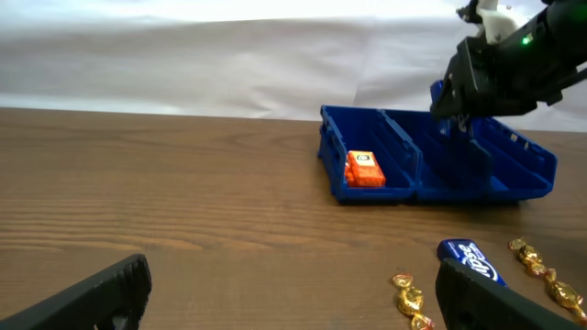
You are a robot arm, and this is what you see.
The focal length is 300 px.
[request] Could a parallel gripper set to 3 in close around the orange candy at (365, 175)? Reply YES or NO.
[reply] YES
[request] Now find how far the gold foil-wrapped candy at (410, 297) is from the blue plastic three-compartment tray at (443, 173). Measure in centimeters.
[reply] 24.9 cm
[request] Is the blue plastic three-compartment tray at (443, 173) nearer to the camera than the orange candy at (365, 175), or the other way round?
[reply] the orange candy
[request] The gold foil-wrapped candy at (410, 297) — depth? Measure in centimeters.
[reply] 27.9 cm
